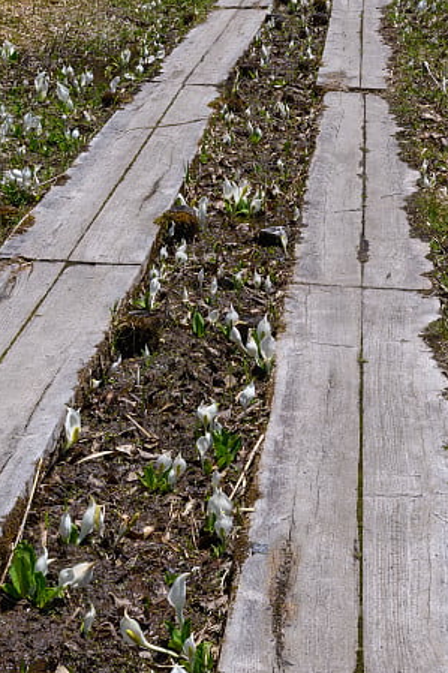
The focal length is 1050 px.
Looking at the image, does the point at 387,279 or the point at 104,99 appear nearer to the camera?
the point at 387,279

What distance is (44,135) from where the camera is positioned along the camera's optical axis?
19.6ft

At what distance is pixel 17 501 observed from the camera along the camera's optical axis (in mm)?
3083

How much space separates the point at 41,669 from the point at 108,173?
3249mm

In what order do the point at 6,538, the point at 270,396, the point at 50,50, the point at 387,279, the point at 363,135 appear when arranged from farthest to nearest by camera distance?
the point at 50,50 → the point at 363,135 → the point at 387,279 → the point at 270,396 → the point at 6,538

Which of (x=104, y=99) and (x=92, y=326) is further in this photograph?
(x=104, y=99)

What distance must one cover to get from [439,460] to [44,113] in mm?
3964

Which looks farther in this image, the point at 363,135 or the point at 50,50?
the point at 50,50

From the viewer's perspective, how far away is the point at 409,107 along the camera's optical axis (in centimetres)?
658

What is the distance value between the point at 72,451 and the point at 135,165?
241cm

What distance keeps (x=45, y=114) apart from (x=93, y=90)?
1.79 feet

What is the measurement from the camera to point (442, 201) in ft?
17.2

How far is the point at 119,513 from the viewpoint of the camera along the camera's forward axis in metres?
3.27

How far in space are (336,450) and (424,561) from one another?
572 mm

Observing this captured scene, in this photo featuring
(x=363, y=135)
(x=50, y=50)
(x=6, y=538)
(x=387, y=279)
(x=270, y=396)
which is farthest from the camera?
(x=50, y=50)

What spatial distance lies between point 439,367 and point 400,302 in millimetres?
538

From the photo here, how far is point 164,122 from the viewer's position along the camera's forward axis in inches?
243

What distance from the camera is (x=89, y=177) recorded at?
541 centimetres

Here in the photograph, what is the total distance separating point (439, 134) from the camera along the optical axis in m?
6.12

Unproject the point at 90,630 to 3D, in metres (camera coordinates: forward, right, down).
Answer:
(2.79, -0.35, 0.77)

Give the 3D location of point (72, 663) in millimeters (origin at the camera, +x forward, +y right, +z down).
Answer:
(2708, -386, 833)

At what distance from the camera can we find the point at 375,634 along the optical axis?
2.57 m

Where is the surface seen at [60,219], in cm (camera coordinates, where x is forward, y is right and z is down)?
(494, -77, -55)
